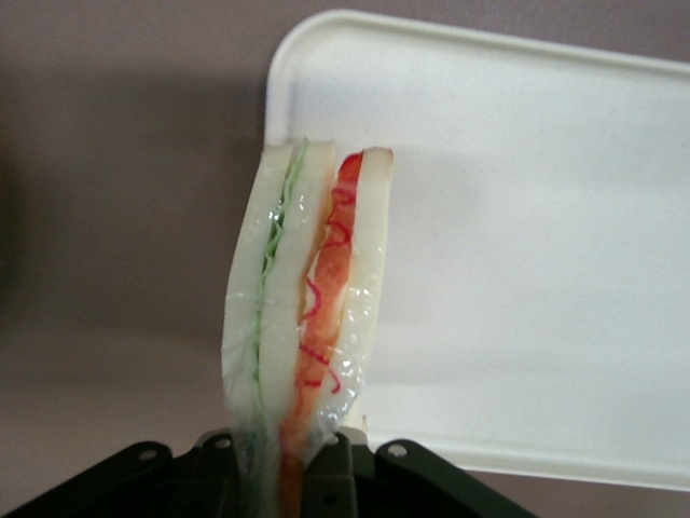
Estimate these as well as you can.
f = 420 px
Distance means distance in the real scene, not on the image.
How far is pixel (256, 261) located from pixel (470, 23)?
151 millimetres

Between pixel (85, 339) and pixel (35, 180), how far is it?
104 millimetres

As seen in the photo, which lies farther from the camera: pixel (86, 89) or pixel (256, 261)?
pixel (86, 89)

